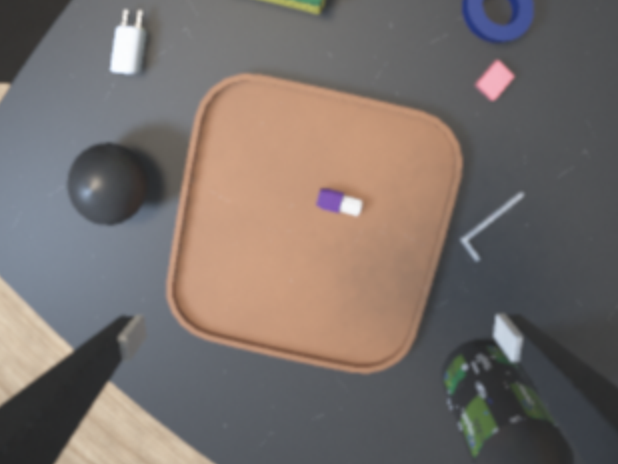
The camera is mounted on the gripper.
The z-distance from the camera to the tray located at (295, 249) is 431 mm.
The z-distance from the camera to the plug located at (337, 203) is 408 mm.
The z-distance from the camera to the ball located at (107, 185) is 362 mm.
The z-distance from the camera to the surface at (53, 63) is 403 mm.
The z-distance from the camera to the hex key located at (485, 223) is 419 mm.
